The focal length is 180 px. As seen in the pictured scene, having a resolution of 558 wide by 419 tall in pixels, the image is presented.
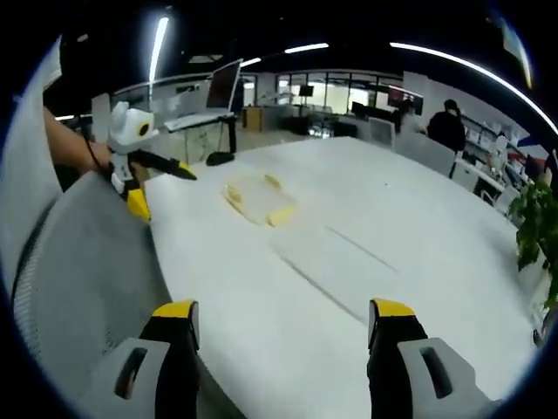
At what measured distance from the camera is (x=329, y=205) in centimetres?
38.5

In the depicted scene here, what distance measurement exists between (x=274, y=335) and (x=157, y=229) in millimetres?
282

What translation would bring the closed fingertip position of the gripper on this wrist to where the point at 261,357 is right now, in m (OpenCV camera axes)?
(-0.032, 0.091, 0.020)

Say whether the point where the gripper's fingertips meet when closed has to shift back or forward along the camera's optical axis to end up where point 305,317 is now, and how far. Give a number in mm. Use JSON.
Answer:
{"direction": "forward", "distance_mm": 62}

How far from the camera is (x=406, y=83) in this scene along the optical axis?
276.9 cm

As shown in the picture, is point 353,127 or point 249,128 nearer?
point 353,127

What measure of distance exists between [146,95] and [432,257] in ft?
19.718

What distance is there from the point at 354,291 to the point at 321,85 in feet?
18.480

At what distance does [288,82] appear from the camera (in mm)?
4688

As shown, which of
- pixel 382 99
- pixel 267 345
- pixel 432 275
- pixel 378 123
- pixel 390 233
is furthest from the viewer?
pixel 382 99

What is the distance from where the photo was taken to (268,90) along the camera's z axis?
485.4 centimetres

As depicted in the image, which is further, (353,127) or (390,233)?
(353,127)

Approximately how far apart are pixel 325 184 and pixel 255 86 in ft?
19.051

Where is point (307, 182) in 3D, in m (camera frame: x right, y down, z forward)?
(0.068, -0.084, 0.474)

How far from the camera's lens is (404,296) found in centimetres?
20.1

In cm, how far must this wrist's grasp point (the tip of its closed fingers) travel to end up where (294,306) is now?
9.1

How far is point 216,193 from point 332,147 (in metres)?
0.622

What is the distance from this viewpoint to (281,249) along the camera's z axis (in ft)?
0.914

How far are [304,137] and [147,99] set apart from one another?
4468 mm

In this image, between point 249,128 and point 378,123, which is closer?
point 378,123

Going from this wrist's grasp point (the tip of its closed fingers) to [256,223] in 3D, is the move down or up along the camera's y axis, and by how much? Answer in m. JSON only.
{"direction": "up", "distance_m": 0.040}

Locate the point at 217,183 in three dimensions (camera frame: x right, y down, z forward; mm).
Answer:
(-163, -78, 450)

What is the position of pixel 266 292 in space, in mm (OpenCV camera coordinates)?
(-19, 98, 215)

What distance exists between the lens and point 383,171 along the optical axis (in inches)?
23.90

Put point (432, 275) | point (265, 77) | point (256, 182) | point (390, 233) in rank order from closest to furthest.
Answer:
point (432, 275)
point (390, 233)
point (256, 182)
point (265, 77)

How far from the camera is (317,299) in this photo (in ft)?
0.686

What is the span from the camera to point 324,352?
15.3 cm
